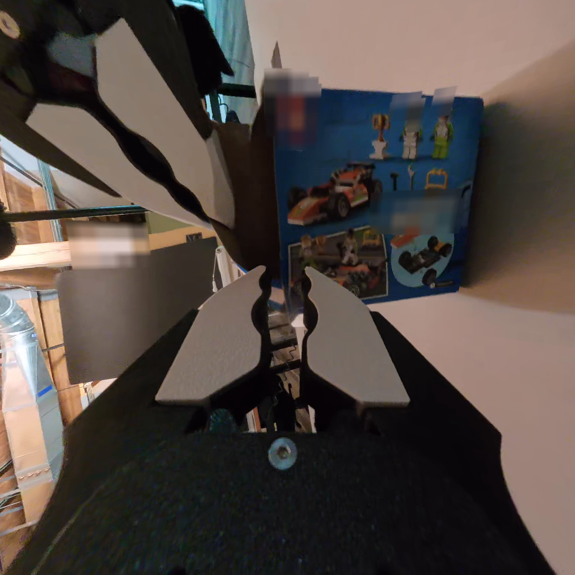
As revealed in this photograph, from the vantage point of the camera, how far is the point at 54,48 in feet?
0.283

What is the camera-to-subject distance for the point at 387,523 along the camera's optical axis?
0.041 meters

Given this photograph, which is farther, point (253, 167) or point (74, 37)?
point (253, 167)

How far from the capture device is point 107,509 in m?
0.041

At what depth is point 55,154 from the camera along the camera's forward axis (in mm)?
108

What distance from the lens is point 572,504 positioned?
0.161 m

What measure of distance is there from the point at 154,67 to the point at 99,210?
1632 millimetres

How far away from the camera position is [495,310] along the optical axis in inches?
7.32

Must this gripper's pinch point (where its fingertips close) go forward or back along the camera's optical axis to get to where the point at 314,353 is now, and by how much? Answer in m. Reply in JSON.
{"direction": "back", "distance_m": 0.067}

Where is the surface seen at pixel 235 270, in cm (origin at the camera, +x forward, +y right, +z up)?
(74.2, -16.1, 5.1)

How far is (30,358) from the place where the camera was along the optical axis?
2426mm

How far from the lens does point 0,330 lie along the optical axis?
226.6cm

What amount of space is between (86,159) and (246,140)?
0.079 m

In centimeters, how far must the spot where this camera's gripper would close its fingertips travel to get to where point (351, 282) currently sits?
5.3

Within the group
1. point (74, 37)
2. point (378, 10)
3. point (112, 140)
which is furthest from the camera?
point (378, 10)

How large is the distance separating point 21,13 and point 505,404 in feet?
1.083

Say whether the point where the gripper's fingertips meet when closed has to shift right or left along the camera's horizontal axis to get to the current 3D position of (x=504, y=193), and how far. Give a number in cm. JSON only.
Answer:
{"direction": "right", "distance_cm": 15.3}

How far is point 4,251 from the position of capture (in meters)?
1.266

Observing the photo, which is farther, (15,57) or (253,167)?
(253,167)

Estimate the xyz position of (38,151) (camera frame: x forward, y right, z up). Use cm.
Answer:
(10.6, -11.0, 6.0)

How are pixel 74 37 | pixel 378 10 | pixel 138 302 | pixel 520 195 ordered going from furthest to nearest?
pixel 138 302, pixel 378 10, pixel 520 195, pixel 74 37

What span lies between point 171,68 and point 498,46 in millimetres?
208

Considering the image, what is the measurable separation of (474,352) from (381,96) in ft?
0.684

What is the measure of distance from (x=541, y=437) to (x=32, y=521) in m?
4.091

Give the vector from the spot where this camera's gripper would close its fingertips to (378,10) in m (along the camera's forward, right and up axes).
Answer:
(0.096, 0.091, 0.266)

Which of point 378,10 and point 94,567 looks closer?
point 94,567

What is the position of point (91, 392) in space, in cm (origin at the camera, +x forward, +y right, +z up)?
(383.6, -312.2, -167.4)
